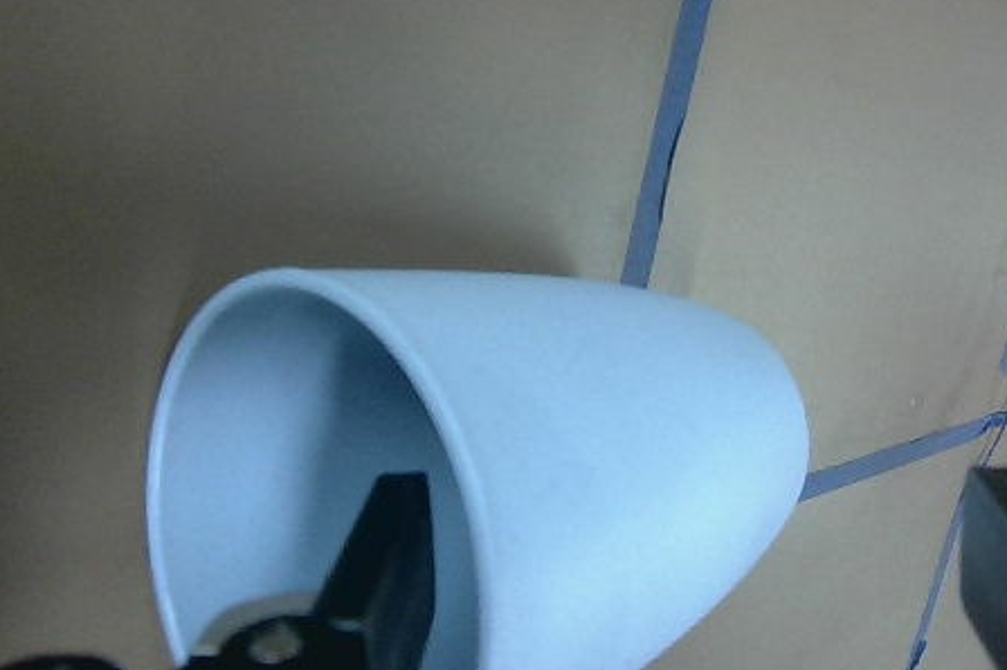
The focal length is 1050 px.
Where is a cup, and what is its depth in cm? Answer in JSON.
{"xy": [608, 435], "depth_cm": 15.5}
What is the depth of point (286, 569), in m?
0.190
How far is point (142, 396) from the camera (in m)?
0.172
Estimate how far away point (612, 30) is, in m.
0.222
